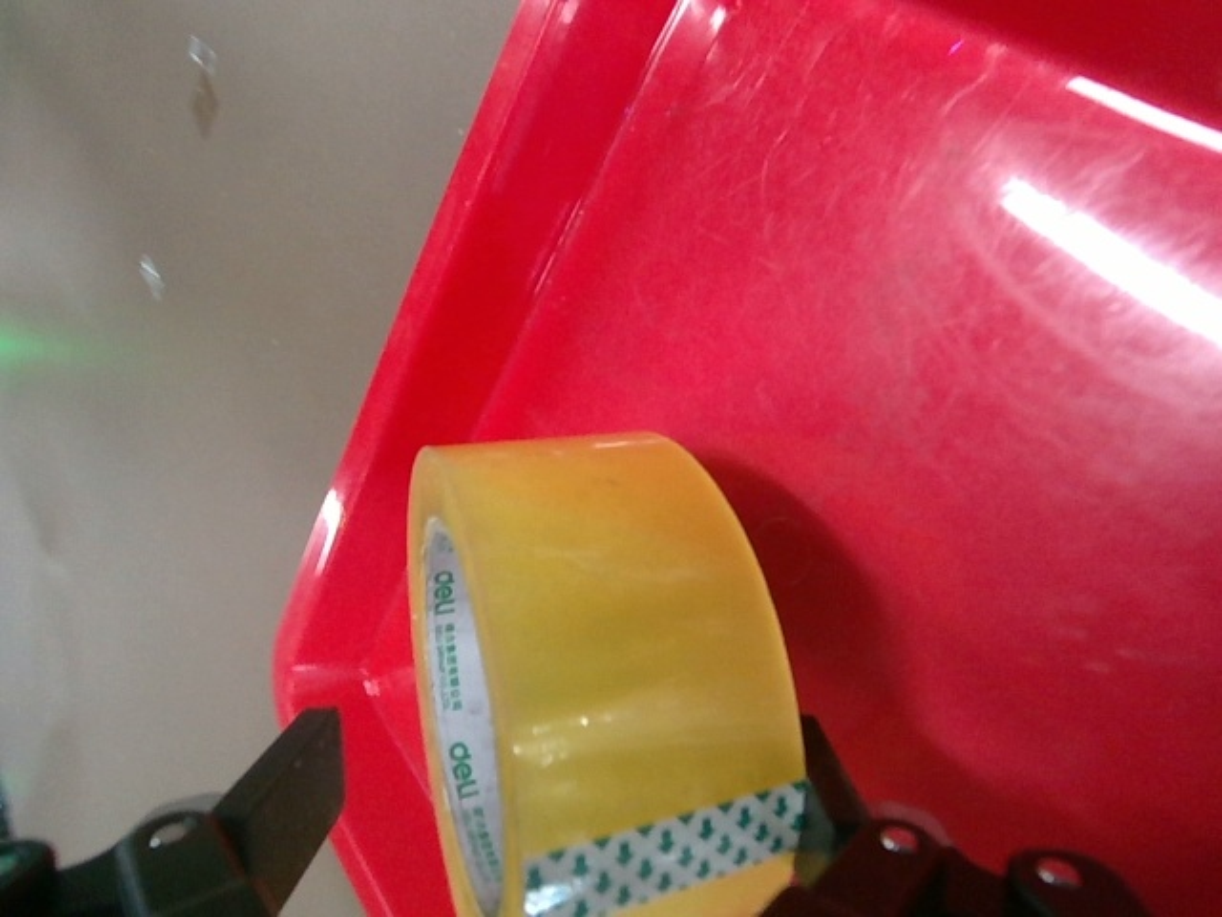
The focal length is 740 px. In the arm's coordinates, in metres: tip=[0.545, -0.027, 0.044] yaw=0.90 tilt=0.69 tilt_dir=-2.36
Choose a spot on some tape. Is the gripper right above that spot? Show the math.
Tape: pixel (611, 610)
Going straight down, the gripper lands at: (683, 675)
Offset right in the image ≈ 0.033 m (as if seen from straight overhead; perspective puts the point's pixel left of the landing spot)
Offset up in the image ≈ 0.038 m
Image right, in the arm's axes = (cos(yaw), sin(yaw)) = (cos(0.90), sin(0.90)) = (0.622, 0.783)
Image up, in the arm's axes = (-sin(yaw), cos(yaw)) = (-0.783, 0.622)
Move = offset right · image right + offset up · image up = 0.033 · (0.622, 0.783) + 0.038 · (-0.783, 0.622) = (-0.009, 0.049) m
Target = tip + move = (0.545, -0.027) + (-0.009, 0.049) = (0.536, 0.022) m
Distance to move = √((-0.009)² + 0.049²) = 0.050 m
Lined up (within 0.02 m)? 0.050 ≥ 0.02, so no
